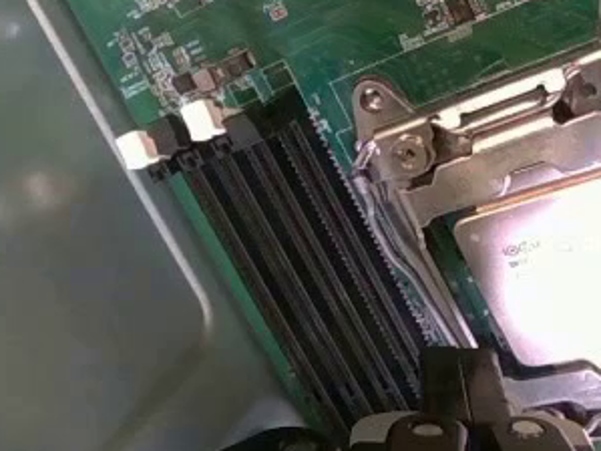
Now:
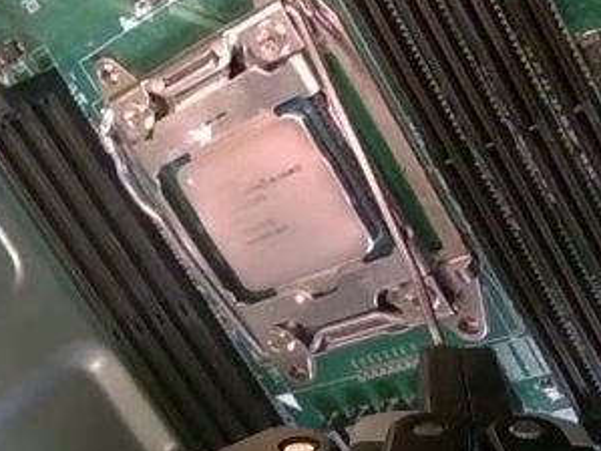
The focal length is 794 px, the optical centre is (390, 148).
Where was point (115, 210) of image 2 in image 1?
[351, 260]
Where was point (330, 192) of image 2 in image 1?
out of view
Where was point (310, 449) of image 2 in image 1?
on the gripper
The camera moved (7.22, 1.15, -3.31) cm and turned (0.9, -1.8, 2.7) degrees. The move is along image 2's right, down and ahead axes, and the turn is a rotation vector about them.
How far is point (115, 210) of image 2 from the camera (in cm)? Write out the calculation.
In image 1: (351, 260)
Lens distortion: small
Corrected for the turn = (351, 260) rotated by (-0.9, 1.8, -2.7) degrees = (382, 274)
Disparity in x = 382 - 115 = 267 px
Pixels from centre = 382 - 390 = -8 px
Depth = (focal length · move right - pixels from centre · move ahead) / disparity = (794 · 7.22 - (-8) · (-3.31)) / 267 = (5732.68 - 26.48) / 267 = 5706.2 / 267 = 21.4 cm
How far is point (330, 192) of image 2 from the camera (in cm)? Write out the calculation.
In image 1: out of view, so can't triangulate
Depth by eye ≈ 18.1 cm
